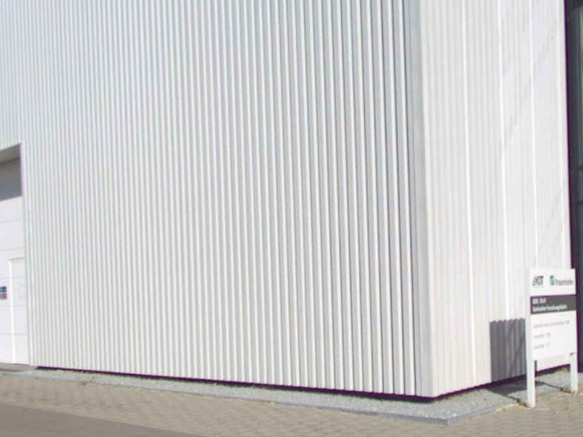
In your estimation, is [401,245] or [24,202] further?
[24,202]

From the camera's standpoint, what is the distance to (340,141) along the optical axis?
869cm

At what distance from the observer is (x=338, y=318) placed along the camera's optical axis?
337 inches

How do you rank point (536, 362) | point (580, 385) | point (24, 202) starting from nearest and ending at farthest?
point (580, 385) < point (536, 362) < point (24, 202)

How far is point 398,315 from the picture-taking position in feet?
25.9

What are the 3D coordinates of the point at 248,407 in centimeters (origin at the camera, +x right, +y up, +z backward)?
(-51, -221, -851)

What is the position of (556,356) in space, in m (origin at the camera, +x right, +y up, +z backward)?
(3.00, -1.52, -7.85)

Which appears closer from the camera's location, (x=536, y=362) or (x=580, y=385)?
(x=580, y=385)

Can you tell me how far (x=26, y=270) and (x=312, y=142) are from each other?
9096mm

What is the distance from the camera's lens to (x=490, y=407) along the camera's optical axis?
750 cm

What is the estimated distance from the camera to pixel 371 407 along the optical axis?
7.74 m

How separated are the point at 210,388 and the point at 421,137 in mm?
4634

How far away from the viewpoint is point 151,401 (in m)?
9.45

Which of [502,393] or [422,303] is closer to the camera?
[422,303]

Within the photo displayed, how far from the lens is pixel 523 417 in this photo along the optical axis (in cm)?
703

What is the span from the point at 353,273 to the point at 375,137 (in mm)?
1542

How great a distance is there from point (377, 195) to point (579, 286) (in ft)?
8.98

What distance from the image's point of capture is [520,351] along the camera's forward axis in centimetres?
899

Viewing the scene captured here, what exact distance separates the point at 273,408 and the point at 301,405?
1.15ft

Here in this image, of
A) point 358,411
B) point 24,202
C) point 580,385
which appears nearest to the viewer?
point 358,411

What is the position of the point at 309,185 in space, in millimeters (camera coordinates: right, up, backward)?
(232, 388, -9011)

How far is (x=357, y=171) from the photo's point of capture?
847cm

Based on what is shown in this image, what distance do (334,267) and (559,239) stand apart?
3667 millimetres
